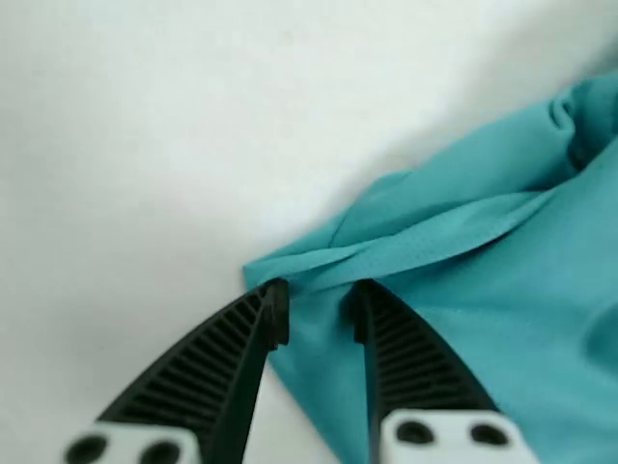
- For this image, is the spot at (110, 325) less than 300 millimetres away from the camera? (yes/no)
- yes
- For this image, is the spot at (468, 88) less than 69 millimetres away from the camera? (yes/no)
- no
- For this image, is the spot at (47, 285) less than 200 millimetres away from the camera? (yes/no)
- yes
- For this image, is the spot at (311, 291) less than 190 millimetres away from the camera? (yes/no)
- yes
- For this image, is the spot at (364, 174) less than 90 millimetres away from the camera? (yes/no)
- no
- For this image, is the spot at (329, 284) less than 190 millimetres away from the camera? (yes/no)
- yes
